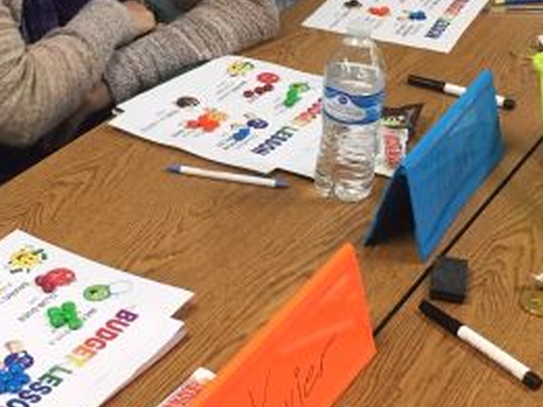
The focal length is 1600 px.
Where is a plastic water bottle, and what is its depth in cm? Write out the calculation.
Position in the image: (350, 115)
Opposite edges: (342, 198), (363, 17)
Size in pixels = sqrt((363 - 342)^2 + (198 - 17)^2) = 182 px
Physical size ≈ 17.6 cm
Depth = focal length * physical size / size in pixels = 1600 * 17.6 / 182 = 154.7 cm
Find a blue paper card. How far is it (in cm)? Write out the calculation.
Position in the image: (442, 169)
Opposite edges: (379, 241), (494, 77)
Size in pixels = sqrt((494 - 379)^2 + (241 - 77)^2) = 200 px
Physical size ≈ 18.4 cm
Depth = focal length * physical size / size in pixels = 1600 * 18.4 / 200 = 147.2 cm
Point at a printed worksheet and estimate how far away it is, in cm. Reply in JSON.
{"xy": [9, 343], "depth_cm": 129.1}
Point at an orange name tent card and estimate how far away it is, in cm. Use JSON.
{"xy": [273, 393], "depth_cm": 118.0}
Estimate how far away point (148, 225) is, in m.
1.483
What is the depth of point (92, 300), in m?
1.353
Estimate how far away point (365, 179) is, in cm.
155.3
